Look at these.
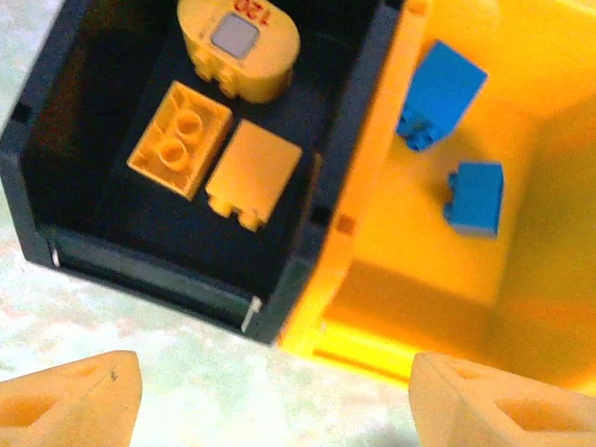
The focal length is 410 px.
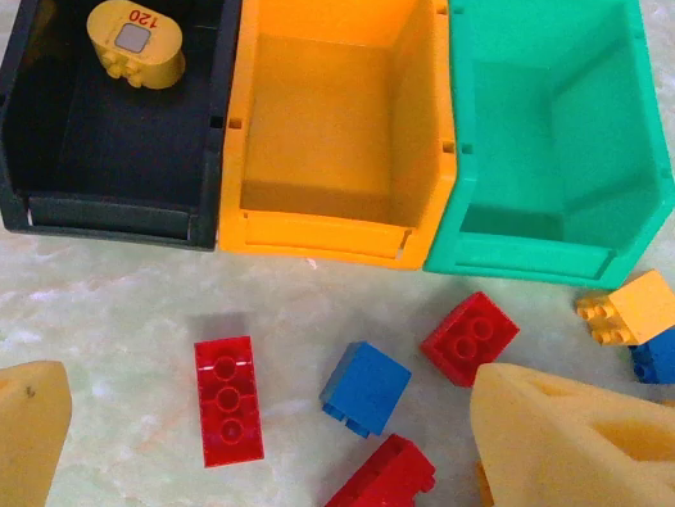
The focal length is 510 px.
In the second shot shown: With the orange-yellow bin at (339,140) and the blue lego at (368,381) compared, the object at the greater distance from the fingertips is the orange-yellow bin.
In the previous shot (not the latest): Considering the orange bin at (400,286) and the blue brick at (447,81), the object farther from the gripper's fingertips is the blue brick.
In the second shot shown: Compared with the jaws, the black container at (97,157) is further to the left in the image.
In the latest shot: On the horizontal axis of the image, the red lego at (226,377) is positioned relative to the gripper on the left.
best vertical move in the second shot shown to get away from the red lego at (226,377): up
